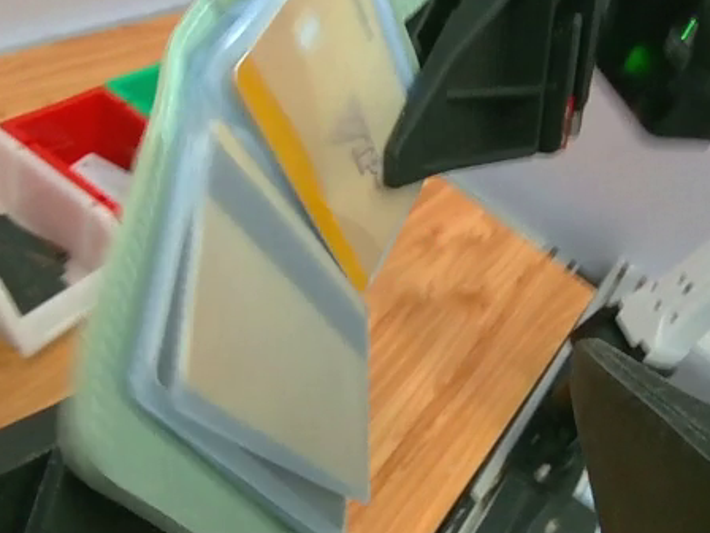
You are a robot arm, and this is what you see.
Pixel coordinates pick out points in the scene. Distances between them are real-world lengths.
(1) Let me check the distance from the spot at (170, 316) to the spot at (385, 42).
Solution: 11.2 cm
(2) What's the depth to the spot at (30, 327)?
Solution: 53.9 cm
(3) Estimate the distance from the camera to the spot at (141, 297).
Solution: 11.3 cm
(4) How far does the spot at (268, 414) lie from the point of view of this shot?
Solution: 15.1 cm
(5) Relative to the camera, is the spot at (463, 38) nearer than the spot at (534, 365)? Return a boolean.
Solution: True
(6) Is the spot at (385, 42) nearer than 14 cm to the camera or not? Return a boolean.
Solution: False
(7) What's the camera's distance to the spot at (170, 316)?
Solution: 12.0 cm
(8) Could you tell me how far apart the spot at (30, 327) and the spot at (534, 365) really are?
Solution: 49.7 cm
